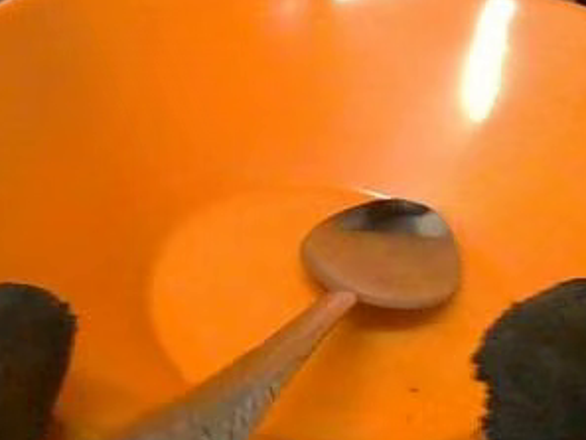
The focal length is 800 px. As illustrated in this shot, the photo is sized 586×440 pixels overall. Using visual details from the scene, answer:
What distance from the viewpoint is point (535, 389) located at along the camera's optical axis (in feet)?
0.294

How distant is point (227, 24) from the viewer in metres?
0.226

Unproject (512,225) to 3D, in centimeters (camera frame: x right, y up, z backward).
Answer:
(5.7, -0.2, -21.7)

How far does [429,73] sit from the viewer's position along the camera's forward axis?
0.233m

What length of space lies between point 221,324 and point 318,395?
2.9 cm

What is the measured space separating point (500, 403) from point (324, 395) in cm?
8.7

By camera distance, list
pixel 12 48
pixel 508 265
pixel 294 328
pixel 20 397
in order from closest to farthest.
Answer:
pixel 20 397
pixel 294 328
pixel 12 48
pixel 508 265

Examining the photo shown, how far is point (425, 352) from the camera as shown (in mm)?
191

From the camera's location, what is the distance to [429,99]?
232 millimetres

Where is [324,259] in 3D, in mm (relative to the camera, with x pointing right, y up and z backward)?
(7, -10, -200)

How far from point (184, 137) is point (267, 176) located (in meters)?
0.027

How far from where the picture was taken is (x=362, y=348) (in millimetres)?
190

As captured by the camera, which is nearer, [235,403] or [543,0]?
[235,403]

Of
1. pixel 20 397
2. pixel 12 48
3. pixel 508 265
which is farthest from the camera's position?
pixel 508 265

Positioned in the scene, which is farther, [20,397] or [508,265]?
[508,265]

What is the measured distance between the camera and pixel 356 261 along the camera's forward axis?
20.0cm

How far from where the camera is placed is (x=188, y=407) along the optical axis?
10.0 centimetres

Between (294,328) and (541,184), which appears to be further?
(541,184)

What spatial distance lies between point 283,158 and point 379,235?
39 mm

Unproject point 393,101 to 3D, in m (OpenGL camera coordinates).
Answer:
(0.028, 0.034, -0.233)

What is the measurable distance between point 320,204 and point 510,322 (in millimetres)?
127

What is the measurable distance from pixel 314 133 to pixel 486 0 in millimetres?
61

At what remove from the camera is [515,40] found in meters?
0.228
